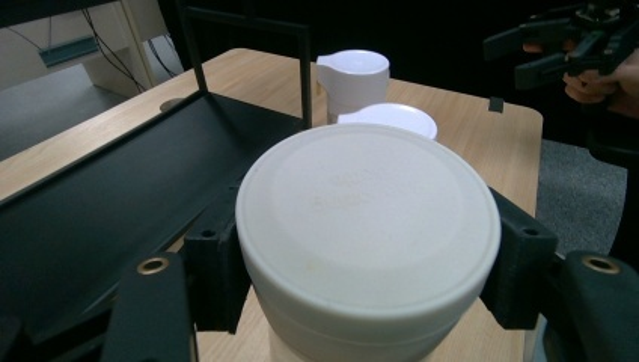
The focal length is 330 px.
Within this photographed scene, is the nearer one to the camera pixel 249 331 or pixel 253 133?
pixel 249 331

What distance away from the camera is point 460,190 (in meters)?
0.074

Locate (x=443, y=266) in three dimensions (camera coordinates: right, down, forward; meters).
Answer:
(0.023, 0.016, 0.059)

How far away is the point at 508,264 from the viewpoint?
0.229 feet

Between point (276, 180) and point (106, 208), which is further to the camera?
point (106, 208)

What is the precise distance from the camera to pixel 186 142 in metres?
0.427

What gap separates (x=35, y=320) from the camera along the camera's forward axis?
0.822 feet

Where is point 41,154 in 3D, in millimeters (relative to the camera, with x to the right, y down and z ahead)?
(-362, -34, 423)

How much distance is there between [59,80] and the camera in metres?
2.150

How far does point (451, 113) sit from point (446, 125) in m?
0.040

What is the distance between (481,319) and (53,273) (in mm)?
362

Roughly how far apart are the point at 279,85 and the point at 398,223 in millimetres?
549

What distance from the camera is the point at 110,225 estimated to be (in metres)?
0.319

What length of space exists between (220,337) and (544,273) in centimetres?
24.3

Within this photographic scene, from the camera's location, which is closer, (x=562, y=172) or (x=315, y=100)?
(x=315, y=100)

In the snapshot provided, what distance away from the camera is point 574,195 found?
1.169m

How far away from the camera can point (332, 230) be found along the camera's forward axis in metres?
0.066

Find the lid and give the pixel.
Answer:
(368, 207)
